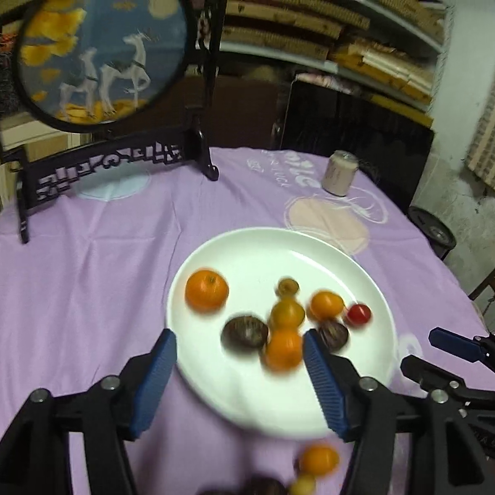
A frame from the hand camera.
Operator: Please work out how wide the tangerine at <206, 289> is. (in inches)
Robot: About 1.7 in across.
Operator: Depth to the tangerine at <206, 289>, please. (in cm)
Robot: Looks like 25.2 cm.
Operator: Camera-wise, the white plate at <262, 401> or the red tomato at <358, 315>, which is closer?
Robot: That would be the white plate.
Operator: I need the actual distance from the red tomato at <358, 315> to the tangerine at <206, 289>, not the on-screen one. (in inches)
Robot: Approximately 6.7 in.
